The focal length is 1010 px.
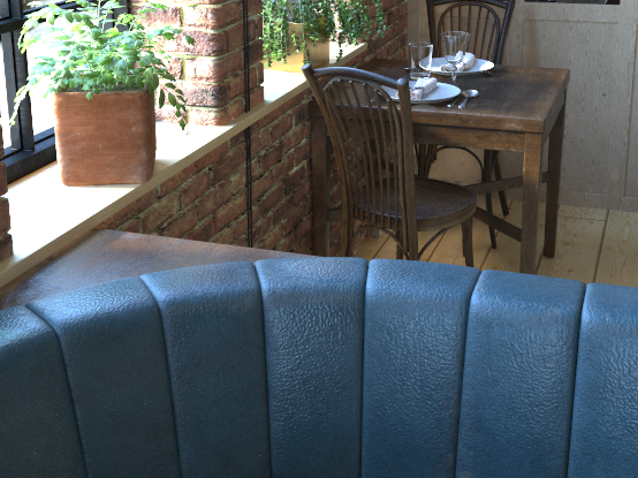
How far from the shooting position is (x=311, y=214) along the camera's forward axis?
3.41 m

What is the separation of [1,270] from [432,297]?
735 millimetres

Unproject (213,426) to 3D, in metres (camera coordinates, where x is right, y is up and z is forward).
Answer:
(-0.17, -0.30, 1.67)

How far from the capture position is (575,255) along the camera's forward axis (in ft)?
12.9

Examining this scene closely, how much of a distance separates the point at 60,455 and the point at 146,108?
0.83 meters

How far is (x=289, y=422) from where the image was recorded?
1699 mm

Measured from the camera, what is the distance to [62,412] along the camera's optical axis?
154 cm

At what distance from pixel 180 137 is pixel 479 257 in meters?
1.73

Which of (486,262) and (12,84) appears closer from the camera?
(12,84)

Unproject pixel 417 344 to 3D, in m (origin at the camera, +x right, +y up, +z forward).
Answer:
(0.16, -0.17, 1.67)

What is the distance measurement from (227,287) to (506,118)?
1613 mm

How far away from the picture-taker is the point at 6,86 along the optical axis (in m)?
2.20

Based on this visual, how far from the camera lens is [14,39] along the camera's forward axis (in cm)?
219

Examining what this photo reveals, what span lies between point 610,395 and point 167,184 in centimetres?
117

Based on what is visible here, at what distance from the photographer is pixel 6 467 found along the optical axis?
4.83 ft

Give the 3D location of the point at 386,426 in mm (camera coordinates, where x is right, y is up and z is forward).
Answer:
(109, -302, 1693)

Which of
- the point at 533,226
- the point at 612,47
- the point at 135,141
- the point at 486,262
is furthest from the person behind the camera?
the point at 612,47

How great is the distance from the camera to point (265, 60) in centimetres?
327

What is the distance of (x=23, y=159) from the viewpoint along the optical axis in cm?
222

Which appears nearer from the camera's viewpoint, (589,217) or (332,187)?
(332,187)

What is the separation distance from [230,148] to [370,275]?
3.51ft

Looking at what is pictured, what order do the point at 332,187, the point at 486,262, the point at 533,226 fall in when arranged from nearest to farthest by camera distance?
the point at 533,226
the point at 332,187
the point at 486,262

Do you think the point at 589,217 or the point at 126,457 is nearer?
the point at 126,457
